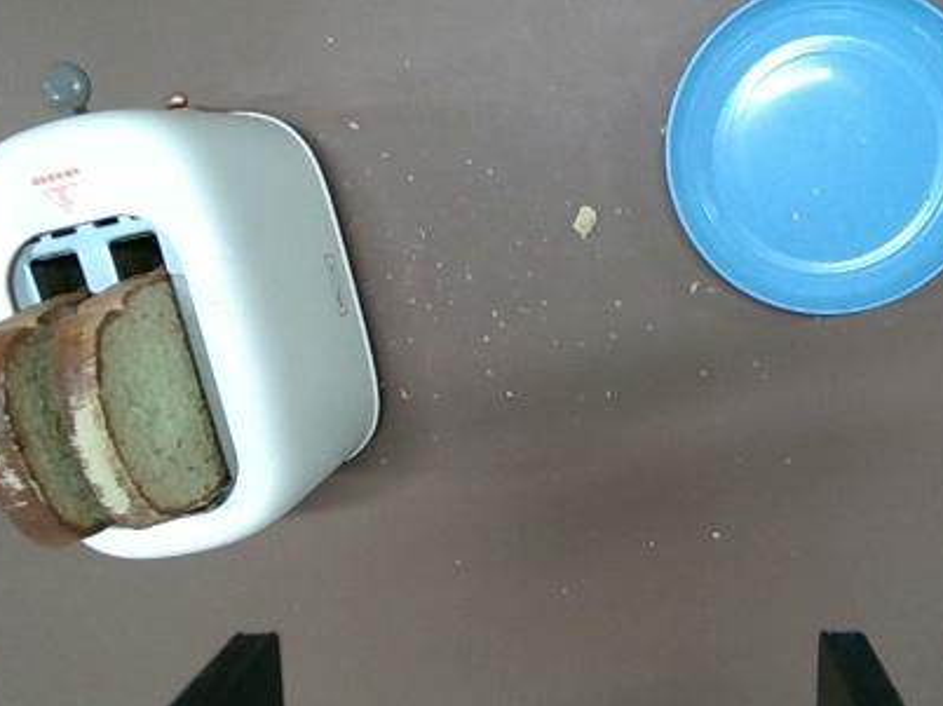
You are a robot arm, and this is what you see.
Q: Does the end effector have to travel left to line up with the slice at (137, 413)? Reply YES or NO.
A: YES
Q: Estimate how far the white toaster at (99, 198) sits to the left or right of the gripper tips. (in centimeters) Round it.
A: 23 cm to the left
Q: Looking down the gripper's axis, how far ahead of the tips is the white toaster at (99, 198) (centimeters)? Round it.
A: 27 cm
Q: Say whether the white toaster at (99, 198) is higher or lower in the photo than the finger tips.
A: higher
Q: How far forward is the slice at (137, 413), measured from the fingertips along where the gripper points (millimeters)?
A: 231 mm
